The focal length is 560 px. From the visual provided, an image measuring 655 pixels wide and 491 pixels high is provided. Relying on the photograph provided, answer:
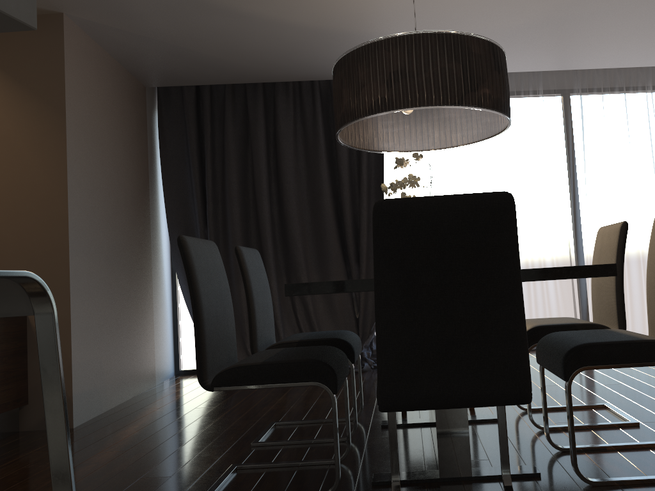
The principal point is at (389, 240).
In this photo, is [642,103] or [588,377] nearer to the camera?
[588,377]

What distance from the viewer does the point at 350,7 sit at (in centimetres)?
361

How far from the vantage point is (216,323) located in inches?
84.7

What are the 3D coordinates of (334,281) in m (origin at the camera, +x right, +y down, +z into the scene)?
(-0.17, 0.13, 1.77)

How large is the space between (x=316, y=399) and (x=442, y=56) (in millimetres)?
2386

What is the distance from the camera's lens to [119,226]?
409cm

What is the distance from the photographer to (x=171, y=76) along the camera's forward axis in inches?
180

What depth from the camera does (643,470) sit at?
205 cm

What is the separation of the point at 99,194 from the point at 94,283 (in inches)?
24.0

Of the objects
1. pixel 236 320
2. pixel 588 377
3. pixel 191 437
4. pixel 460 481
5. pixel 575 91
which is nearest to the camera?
pixel 460 481

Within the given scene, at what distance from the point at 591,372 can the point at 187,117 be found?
12.9 ft

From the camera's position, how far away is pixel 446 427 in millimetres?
2078

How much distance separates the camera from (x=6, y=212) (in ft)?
11.1

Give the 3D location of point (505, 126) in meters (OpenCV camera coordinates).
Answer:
(0.53, -0.52, 2.60)

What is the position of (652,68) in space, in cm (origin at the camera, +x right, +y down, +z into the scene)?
(260, -169, 556)

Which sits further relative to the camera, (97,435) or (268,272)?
(268,272)

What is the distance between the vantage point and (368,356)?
4.82 meters

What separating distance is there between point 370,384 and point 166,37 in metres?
2.81

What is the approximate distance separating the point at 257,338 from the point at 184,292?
2573mm

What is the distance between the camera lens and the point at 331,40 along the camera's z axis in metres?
4.08

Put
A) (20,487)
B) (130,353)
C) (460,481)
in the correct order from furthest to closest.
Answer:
(130,353) > (20,487) > (460,481)

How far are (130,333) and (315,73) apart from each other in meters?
2.52

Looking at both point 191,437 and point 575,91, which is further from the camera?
point 575,91
